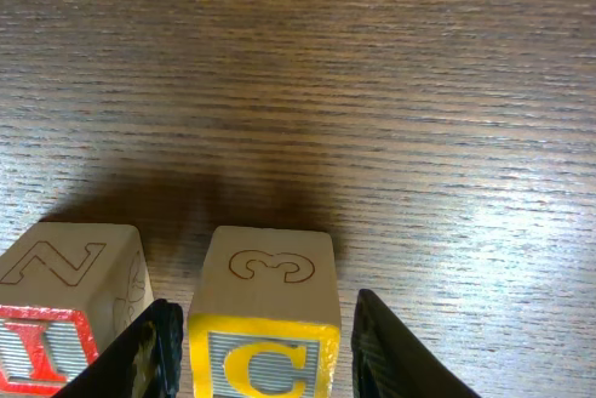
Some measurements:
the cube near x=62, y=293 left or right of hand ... Left.
